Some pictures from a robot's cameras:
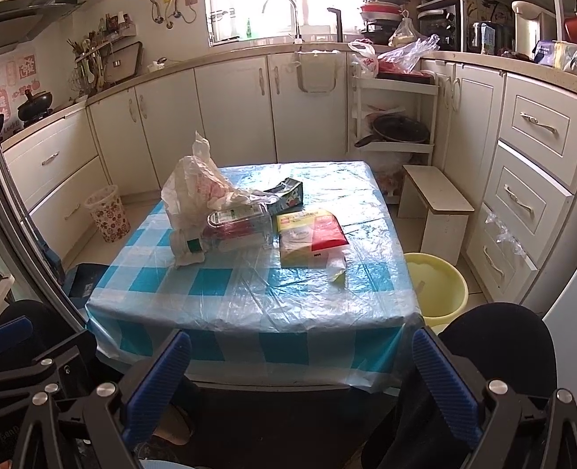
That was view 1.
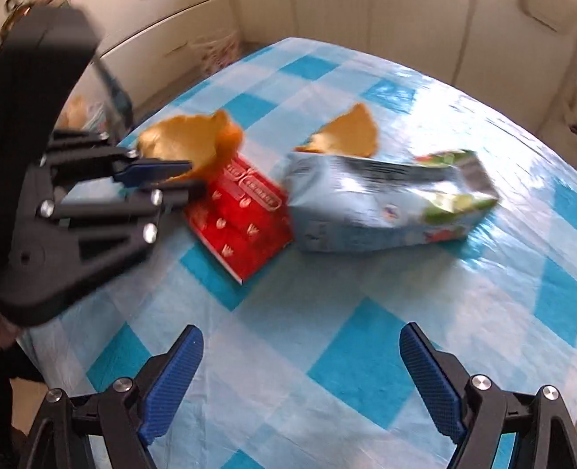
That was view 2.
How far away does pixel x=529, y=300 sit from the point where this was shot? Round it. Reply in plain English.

The camera is 12 centimetres from pixel x=529, y=300.

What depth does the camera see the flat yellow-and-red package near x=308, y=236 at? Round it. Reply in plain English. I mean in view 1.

About 41 centimetres.

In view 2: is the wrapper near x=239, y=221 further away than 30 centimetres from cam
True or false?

false

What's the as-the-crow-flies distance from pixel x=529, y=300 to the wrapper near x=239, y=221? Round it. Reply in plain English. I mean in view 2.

~20 centimetres

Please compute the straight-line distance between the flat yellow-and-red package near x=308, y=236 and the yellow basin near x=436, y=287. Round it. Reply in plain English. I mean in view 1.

Close to 44 centimetres.

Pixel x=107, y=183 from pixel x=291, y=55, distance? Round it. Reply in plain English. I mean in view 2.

Around 27 centimetres.

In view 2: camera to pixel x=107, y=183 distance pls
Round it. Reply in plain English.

22 centimetres.

